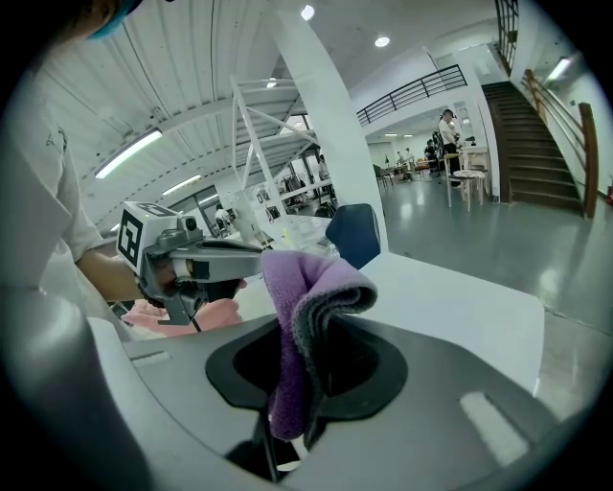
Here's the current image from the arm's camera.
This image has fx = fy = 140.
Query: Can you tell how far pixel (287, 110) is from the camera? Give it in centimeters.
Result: 120.4
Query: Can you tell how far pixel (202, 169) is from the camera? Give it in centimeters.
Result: 362.9
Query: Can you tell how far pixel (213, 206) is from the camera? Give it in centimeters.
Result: 459.8
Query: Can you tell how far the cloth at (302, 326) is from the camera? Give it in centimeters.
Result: 7.9
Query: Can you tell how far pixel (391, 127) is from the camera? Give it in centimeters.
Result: 434.9
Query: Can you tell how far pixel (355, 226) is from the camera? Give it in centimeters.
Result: 90.0
